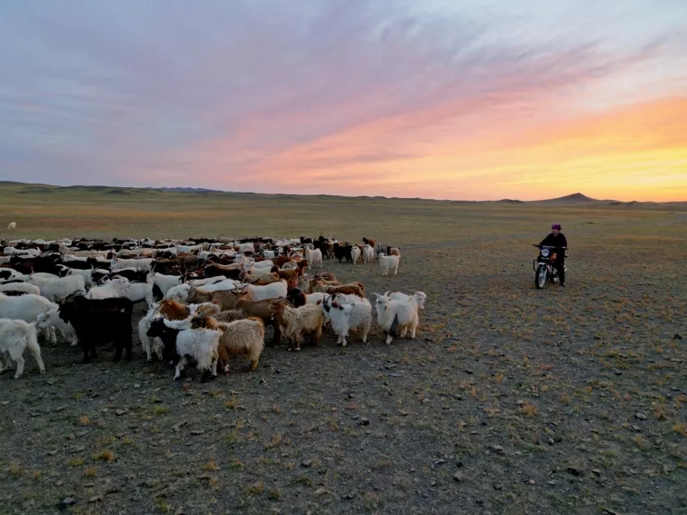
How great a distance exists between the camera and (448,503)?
4.62m

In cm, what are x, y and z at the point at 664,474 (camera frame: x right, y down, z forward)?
(363, 246, 503)

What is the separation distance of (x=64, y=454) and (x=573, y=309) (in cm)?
1219

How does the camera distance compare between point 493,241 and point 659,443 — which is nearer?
point 659,443

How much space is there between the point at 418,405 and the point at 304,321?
3.41 metres

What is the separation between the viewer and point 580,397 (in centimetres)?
692

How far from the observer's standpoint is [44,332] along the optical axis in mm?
10169

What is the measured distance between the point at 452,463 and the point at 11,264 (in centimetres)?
1583

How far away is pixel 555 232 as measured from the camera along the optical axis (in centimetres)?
1579

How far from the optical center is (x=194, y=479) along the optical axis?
195 inches

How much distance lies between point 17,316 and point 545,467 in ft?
34.0

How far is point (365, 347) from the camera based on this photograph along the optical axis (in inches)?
368

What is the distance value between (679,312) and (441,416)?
30.6 ft

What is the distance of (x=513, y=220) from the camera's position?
65462mm

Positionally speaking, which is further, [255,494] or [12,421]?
[12,421]

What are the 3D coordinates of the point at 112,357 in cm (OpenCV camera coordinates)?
(-461, 199, 877)

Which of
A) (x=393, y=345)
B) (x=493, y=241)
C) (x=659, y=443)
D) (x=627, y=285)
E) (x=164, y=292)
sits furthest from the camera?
(x=493, y=241)

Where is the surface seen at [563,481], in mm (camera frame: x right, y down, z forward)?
(2448, 2495, 4934)

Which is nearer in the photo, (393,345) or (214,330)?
(214,330)

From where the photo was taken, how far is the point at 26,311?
959cm

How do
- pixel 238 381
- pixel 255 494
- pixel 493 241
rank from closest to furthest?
pixel 255 494
pixel 238 381
pixel 493 241

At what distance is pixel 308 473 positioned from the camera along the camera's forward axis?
5.09 metres

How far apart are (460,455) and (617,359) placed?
489 cm
